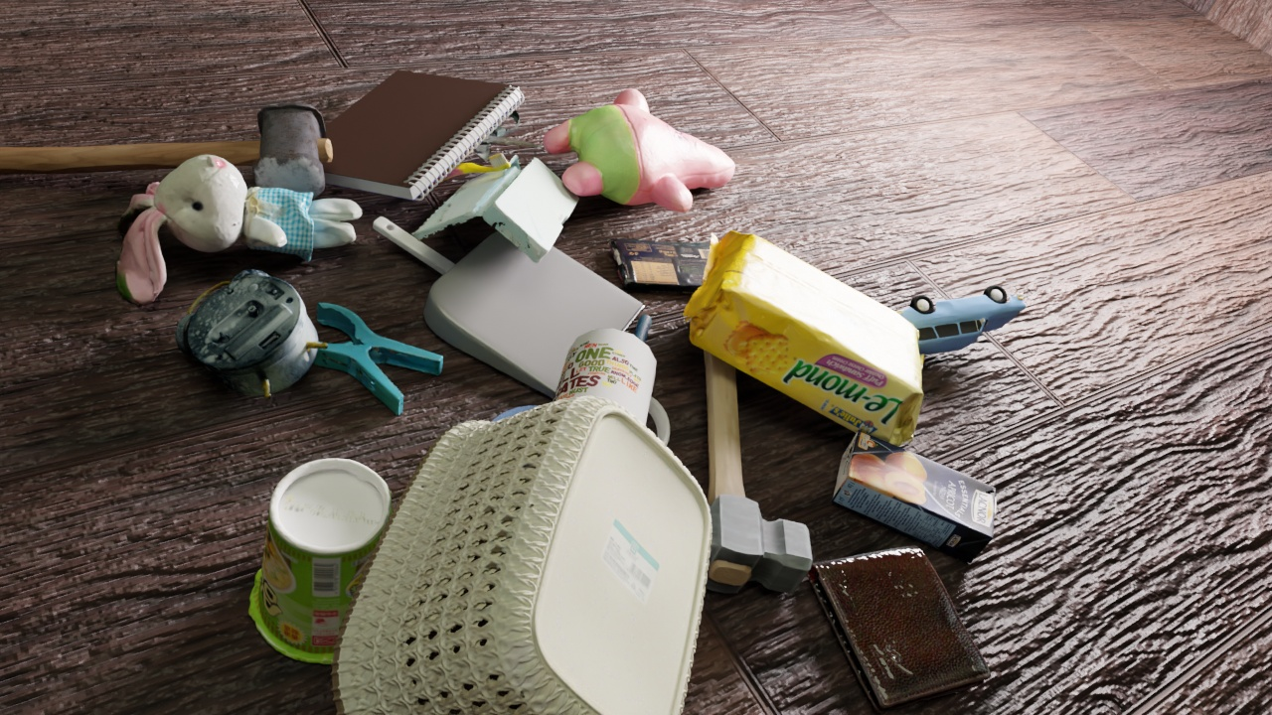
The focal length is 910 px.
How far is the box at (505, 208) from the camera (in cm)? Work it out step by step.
Edge pixels: (414, 232), (561, 232)
Physical size ≈ 14.3 cm
Size in the image = 561 − 414 = 147 px
Depth = focal length × physical size / size in the image = 910 × 14.3 / 147 = 88.5 cm
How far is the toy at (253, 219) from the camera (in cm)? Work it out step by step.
Edge pixels: (117, 275), (361, 208)
Physical size ≈ 21.9 cm
Size in the image = √((361 − 117)² + (275 − 208)²) = 253 px
Depth = focal length × physical size / size in the image = 910 × 21.9 / 253 = 78.8 cm
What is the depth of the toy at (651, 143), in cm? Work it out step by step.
Edge pixels: (545, 150), (721, 150)
Physical size ≈ 19.7 cm
Size in the image = 721 − 545 = 176 px
Depth = focal length × physical size / size in the image = 910 × 19.7 / 176 = 101.9 cm
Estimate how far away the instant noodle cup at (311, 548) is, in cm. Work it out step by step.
Edge pixels: (351, 460), (274, 649)
Physical size ≈ 13.0 cm
Size in the image = √((351 − 274)² + (649 − 460)²) = 204 px
Depth = focal length × physical size / size in the image = 910 × 13.0 / 204 = 58.0 cm
